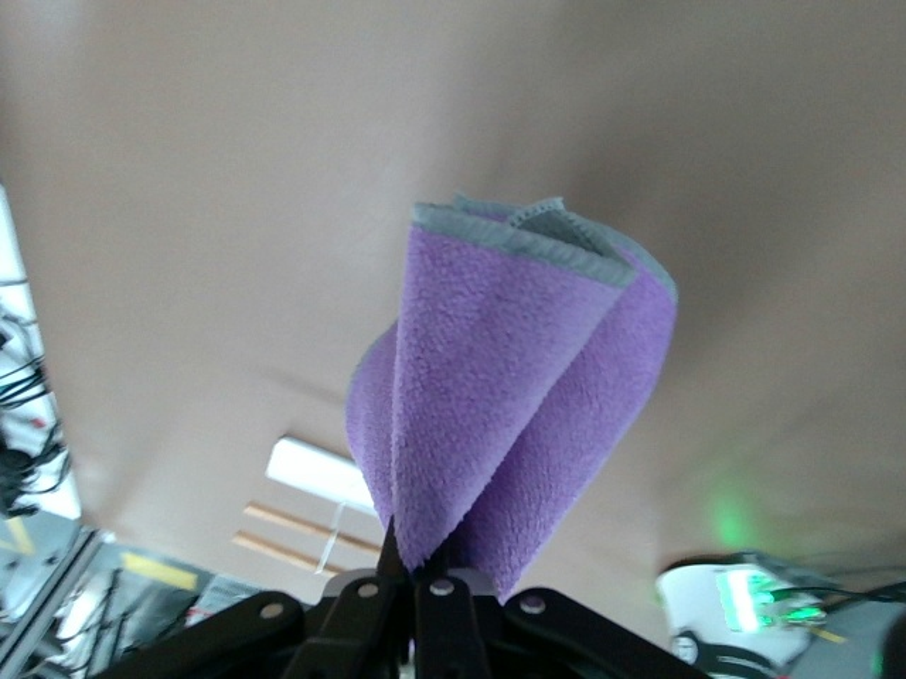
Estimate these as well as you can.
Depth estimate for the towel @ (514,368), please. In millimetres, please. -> 126 millimetres
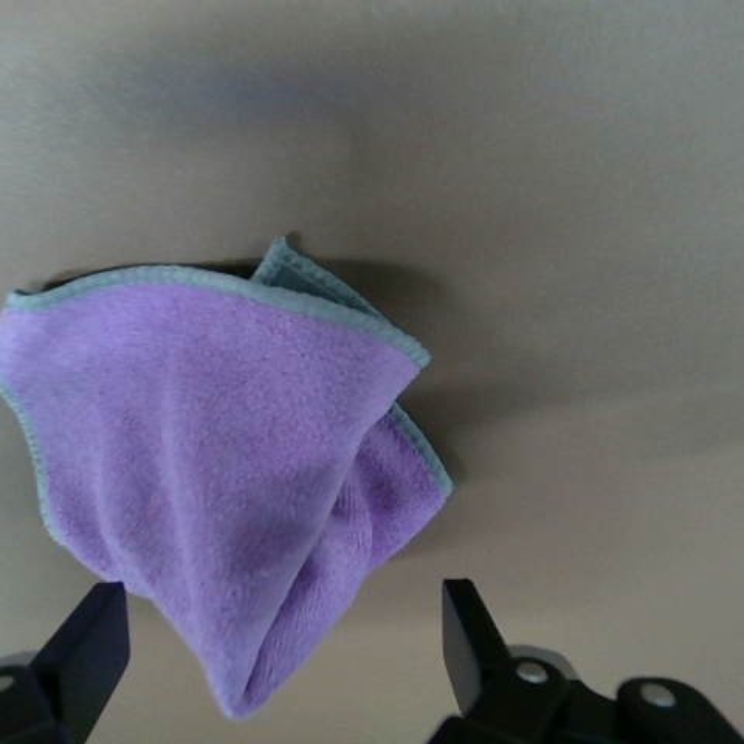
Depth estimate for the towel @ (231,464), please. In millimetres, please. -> 184 millimetres
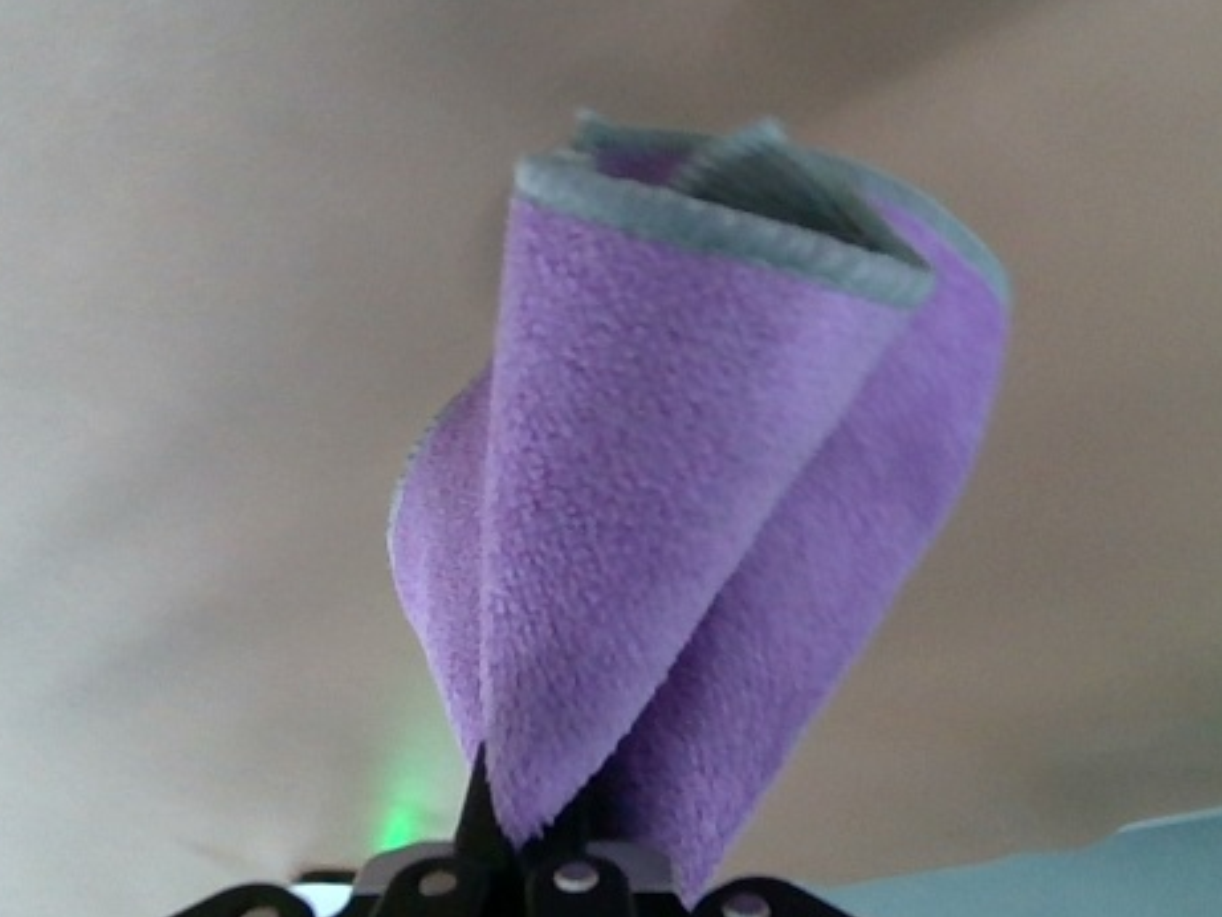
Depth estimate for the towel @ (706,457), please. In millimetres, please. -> 125 millimetres
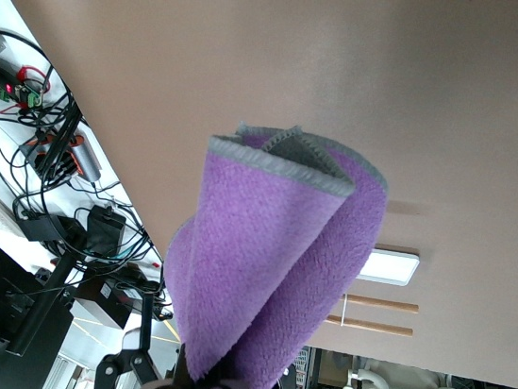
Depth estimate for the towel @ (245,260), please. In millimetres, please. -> 123 millimetres
